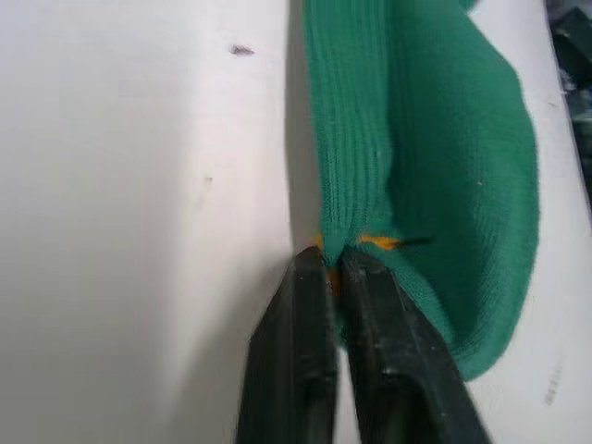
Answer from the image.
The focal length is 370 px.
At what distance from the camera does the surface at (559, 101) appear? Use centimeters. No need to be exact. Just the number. 17
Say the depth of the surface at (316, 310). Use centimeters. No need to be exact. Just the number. 7
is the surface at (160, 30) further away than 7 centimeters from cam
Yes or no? Yes.
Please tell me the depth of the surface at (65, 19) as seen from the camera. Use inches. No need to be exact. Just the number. 4
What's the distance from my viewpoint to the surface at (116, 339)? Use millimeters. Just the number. 75
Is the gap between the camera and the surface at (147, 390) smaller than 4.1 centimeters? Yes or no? No.
